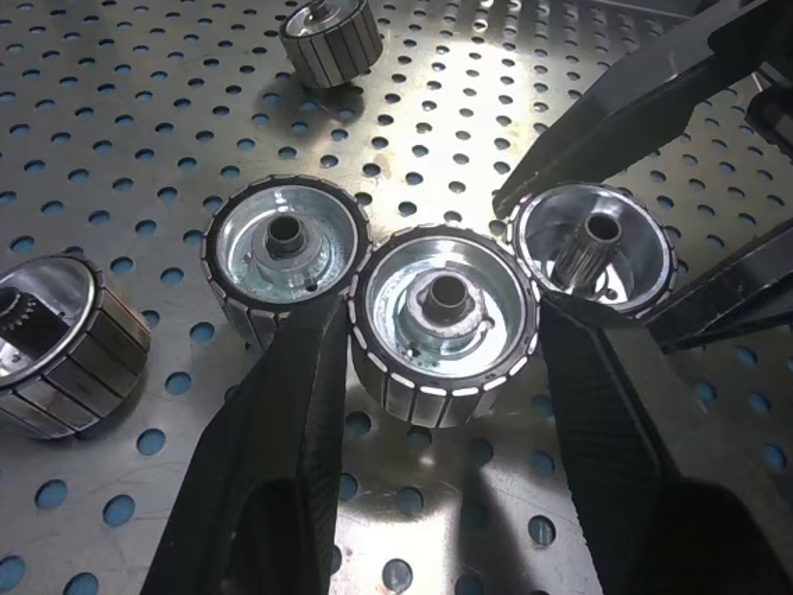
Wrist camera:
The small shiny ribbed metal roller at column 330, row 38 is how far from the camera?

Roughly 0.194 m from the viewpoint.

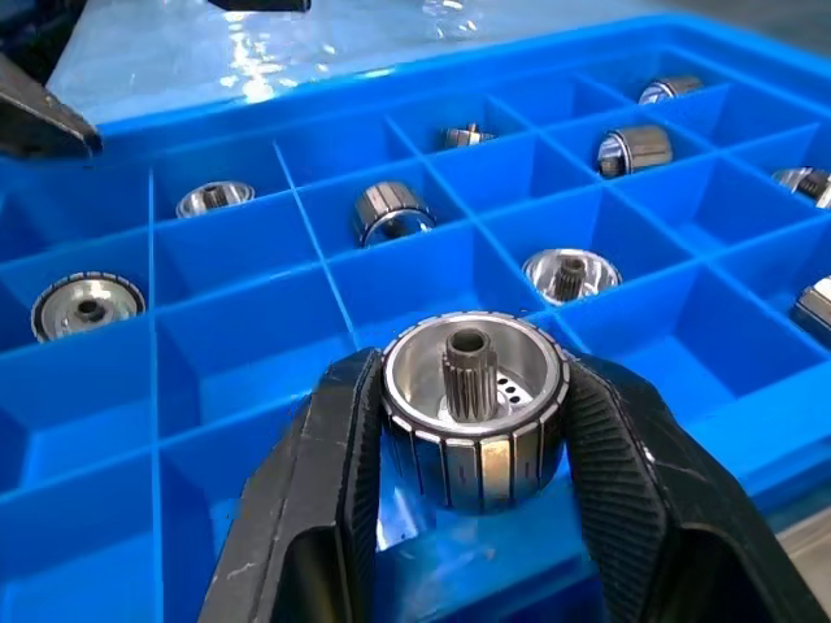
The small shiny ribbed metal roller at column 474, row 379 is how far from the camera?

Roughly 0.084 m from the viewpoint.

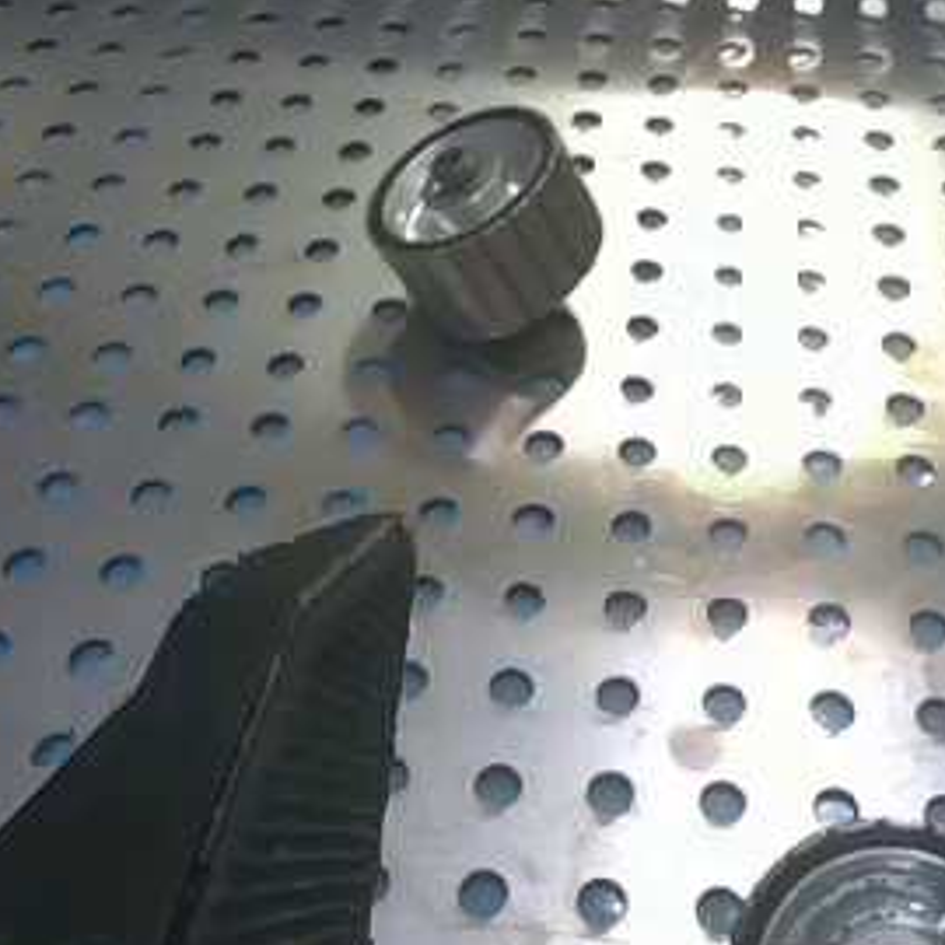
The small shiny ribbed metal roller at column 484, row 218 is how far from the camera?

Roughly 0.217 m from the viewpoint.

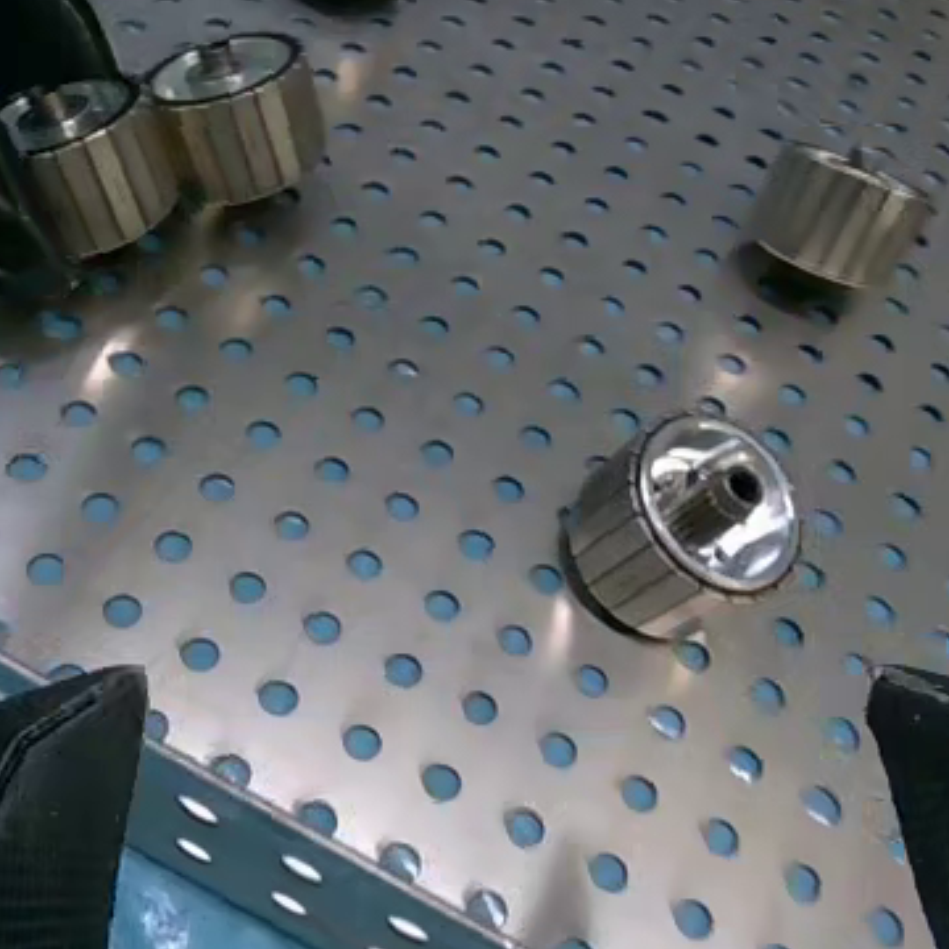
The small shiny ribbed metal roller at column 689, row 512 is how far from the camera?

Roughly 0.171 m from the viewpoint.

